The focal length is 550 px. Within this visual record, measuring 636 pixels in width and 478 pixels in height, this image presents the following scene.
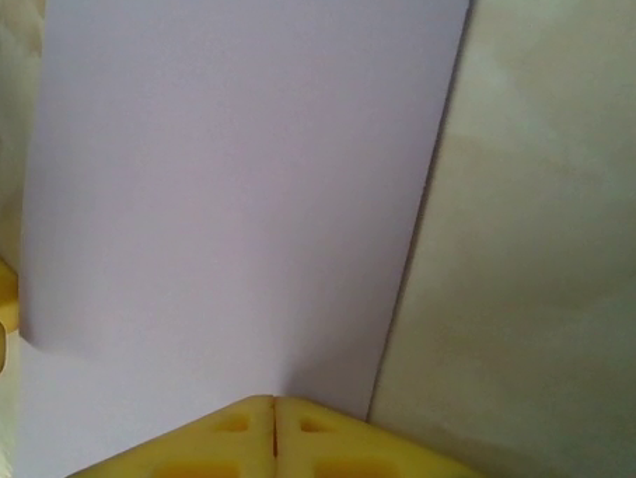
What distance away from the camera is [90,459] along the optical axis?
142mm

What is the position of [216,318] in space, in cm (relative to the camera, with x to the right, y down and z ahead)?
(-1.9, 1.5, 10.2)

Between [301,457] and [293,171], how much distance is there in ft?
0.133

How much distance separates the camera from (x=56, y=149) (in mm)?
127

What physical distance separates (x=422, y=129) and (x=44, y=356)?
0.419 feet

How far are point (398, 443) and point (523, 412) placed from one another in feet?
0.054

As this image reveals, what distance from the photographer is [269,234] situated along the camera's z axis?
0.295 feet

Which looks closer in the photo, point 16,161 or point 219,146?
point 219,146

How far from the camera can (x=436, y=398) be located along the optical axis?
0.077 meters

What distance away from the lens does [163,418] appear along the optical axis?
117 mm

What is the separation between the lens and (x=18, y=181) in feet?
0.466

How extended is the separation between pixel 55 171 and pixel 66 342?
0.045 metres

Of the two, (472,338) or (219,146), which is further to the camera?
(219,146)

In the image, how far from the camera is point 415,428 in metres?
0.080

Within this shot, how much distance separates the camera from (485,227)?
0.226 feet

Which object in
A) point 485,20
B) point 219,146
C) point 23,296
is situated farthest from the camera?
point 23,296

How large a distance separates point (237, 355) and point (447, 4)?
0.066 m

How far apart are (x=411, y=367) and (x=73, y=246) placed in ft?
0.295

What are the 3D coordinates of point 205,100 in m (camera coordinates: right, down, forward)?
(-0.020, -0.024, 0.094)

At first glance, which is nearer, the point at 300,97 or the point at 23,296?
the point at 300,97

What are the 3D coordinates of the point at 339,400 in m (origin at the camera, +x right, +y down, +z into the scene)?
(0.003, 0.025, 0.087)

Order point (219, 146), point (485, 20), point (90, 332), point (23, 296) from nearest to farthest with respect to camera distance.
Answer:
point (485, 20) → point (219, 146) → point (90, 332) → point (23, 296)

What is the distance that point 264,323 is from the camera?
9.4 centimetres
